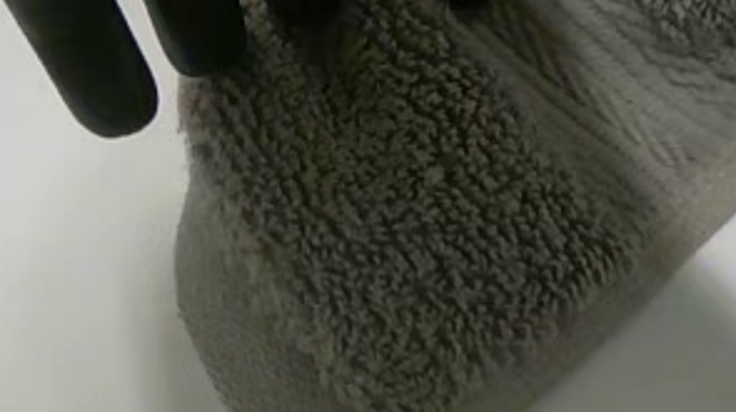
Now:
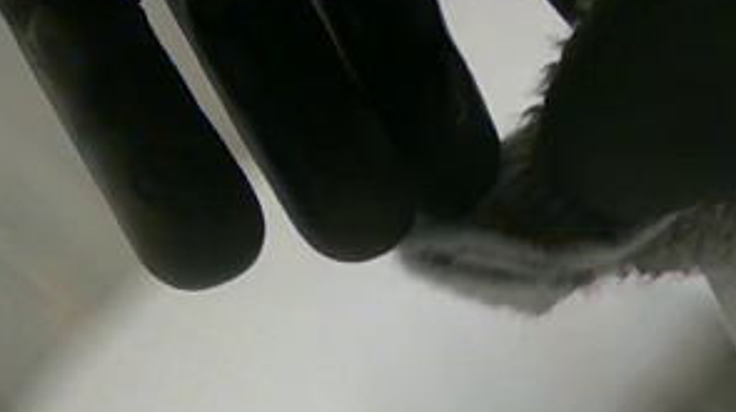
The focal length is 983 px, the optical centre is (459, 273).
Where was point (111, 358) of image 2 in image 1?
out of view
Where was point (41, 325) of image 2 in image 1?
out of view
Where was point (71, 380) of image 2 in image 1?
out of view
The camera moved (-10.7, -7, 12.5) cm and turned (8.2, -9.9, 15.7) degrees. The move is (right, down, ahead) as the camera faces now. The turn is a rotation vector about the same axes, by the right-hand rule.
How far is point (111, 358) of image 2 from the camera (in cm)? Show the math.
In image 1: out of view, so can't triangulate
Estimated depth ≈ 52.7 cm
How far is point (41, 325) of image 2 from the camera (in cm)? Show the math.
In image 1: out of view, so can't triangulate
Estimated depth ≈ 58.2 cm
